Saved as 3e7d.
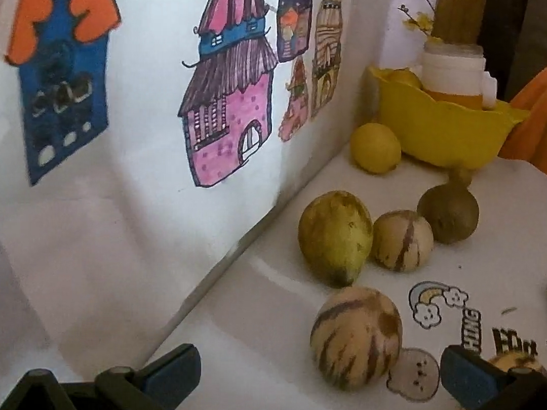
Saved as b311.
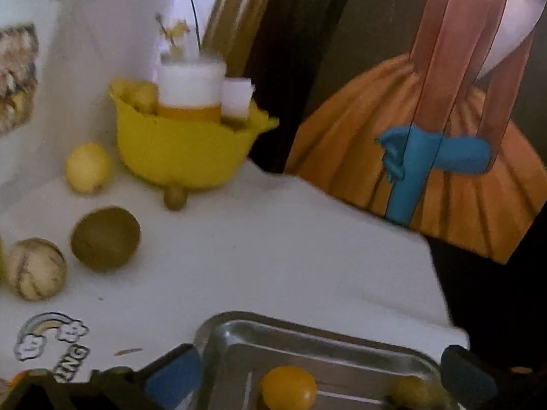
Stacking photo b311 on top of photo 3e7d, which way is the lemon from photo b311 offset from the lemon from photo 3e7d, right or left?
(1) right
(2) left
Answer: (2)
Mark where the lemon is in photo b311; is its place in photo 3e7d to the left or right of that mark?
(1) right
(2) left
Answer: (1)
